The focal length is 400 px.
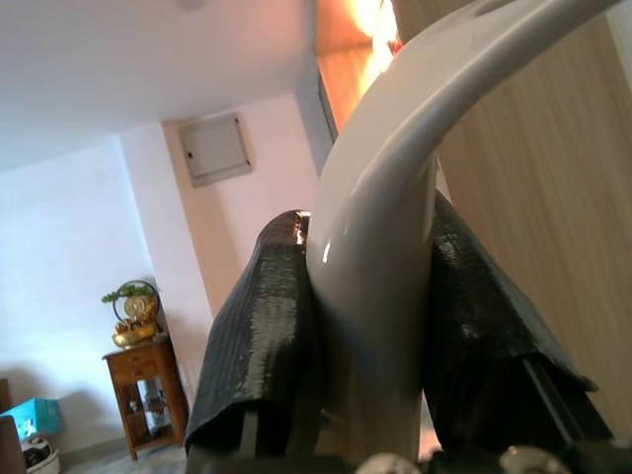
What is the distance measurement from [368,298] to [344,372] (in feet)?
0.051

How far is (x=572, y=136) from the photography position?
0.852m

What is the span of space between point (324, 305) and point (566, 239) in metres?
0.958

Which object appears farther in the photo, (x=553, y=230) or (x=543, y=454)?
(x=553, y=230)

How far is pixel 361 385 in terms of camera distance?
69 millimetres

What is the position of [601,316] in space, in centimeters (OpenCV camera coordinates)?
(61.5, 18.1, 86.1)

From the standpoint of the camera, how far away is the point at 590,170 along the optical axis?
0.850 metres

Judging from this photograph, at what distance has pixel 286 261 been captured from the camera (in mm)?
66

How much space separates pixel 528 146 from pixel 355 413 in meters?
0.928

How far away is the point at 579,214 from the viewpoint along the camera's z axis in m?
0.855

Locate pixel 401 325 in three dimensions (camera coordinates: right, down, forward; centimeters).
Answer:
(1.3, 1.5, 6.4)

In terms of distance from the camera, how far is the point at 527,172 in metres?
0.856

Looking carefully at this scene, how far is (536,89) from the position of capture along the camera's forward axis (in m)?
0.855

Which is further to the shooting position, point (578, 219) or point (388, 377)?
point (578, 219)

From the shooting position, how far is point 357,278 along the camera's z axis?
0.196 ft

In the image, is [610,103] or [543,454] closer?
[543,454]

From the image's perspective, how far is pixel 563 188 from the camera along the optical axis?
2.802 ft

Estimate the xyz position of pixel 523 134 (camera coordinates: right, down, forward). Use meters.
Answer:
(0.445, -0.210, 0.856)

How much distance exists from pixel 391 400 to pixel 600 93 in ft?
3.377
